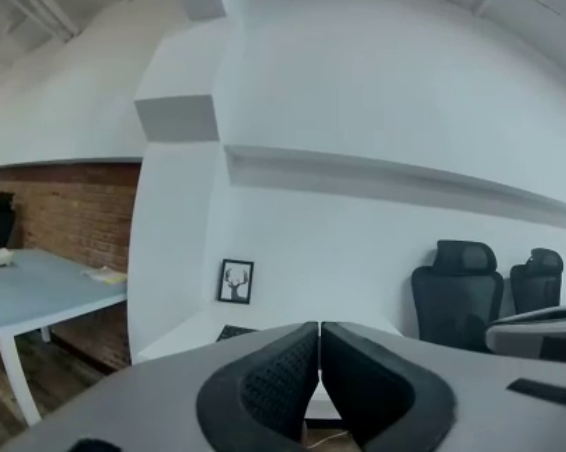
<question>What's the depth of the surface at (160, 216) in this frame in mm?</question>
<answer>approx. 889 mm</answer>
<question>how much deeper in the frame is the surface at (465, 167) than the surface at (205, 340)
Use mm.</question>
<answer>approx. 195 mm</answer>
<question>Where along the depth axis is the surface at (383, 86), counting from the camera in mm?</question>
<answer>approx. 845 mm</answer>
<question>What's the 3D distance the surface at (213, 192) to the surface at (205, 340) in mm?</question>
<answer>approx. 576 mm</answer>
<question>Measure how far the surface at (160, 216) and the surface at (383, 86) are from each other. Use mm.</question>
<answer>approx. 1215 mm</answer>
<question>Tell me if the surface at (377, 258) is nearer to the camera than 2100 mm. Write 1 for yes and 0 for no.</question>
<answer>1</answer>
